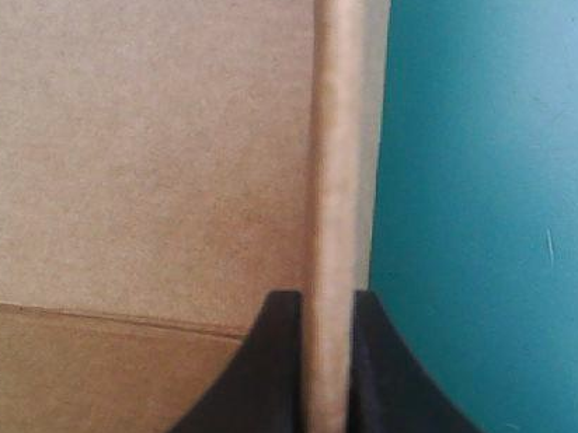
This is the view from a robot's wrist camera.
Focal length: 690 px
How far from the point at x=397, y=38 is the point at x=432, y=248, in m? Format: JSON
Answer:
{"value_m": 0.081}
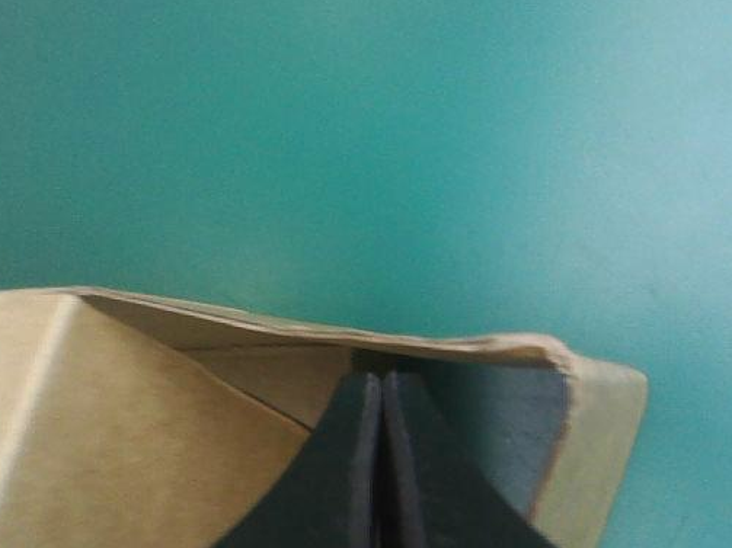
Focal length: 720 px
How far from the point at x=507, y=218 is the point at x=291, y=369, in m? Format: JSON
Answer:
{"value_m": 0.115}
